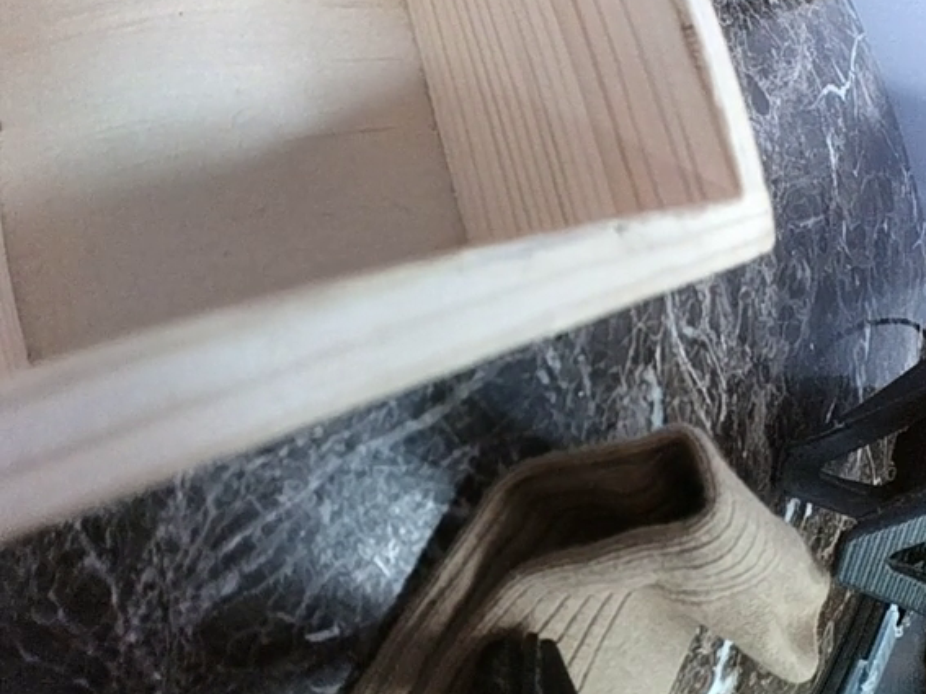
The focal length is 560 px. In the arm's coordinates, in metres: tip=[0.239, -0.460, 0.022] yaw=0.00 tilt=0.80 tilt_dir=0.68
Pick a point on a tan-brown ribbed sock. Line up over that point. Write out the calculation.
Tan-brown ribbed sock: pixel (618, 547)
Going straight down, the gripper lands at: (490, 642)
Offset right in the picture ≈ 0.013 m
Offset up in the picture ≈ 0.021 m
Picture right, in the arm's axes = (cos(yaw), sin(yaw)) = (cos(0.00), sin(0.00)) = (1.000, 0.000)
Picture up, in the arm's axes = (-sin(yaw), cos(yaw)) = (0.000, 1.000)
Move = offset right × picture right + offset up × picture up = 0.013 × (1.000, 0.000) + 0.021 × (0.000, 1.000) = (0.013, 0.021) m
Goal = tip + move = (0.239, -0.460) + (0.013, 0.021) = (0.252, -0.439) m
Length of the move = √(0.013² + 0.021²) = 0.025 m
Lined up already (within 0.02 m)? 0.025 ≥ 0.02, so no
